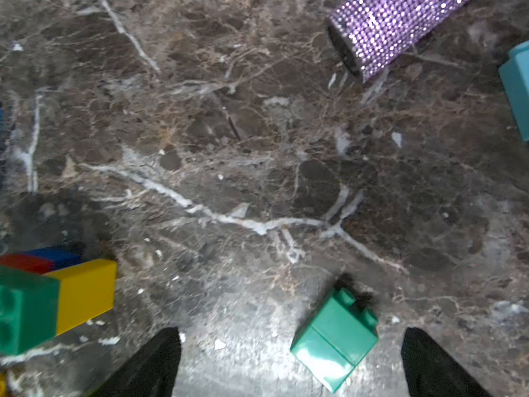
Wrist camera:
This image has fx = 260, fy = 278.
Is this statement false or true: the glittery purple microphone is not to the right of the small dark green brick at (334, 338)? False.
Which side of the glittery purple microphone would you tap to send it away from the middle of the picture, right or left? Left.
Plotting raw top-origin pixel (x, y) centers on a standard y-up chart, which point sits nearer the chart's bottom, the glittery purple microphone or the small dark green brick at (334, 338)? The glittery purple microphone.
